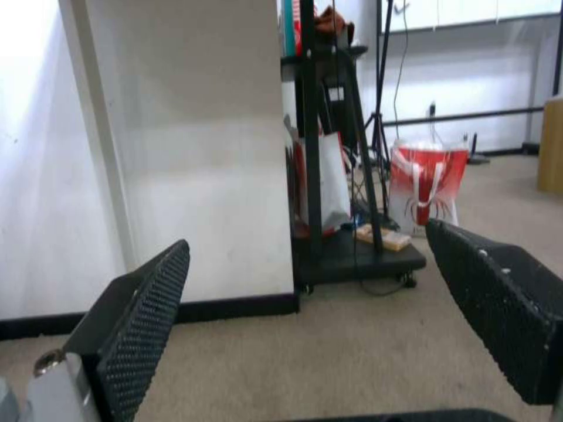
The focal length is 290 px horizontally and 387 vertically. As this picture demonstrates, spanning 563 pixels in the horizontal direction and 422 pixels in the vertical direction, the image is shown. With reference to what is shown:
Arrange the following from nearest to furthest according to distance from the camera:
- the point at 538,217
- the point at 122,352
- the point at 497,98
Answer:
the point at 122,352 < the point at 538,217 < the point at 497,98

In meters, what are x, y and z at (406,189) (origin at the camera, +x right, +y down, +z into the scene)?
(0.530, -0.093, 1.235)

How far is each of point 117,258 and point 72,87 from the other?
0.350 m

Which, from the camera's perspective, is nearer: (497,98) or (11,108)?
(11,108)

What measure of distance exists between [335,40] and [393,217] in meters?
0.689

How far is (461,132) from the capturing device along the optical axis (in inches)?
109.73

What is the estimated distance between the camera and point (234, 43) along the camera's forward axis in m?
0.710

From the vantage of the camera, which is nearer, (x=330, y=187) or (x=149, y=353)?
(x=149, y=353)

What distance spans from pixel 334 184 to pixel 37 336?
3.343ft

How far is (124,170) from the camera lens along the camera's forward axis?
76.9 cm

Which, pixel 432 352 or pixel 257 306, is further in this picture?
pixel 257 306

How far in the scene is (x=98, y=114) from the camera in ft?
2.142

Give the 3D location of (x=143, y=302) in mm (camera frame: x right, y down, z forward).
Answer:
(-40, 18, 81)

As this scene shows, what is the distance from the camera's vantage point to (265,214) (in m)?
0.803

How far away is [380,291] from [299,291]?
0.263 metres

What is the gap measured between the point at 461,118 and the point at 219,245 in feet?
8.753

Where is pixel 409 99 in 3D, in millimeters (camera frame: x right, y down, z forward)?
(1218, -861, 2746)

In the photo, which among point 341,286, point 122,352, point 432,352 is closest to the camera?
point 122,352

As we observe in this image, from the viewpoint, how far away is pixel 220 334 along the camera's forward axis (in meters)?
0.808

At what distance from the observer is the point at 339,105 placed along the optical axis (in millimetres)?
2623

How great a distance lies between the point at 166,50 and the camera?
0.708 m

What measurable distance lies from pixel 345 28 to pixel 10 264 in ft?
3.688

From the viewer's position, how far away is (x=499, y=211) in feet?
4.858
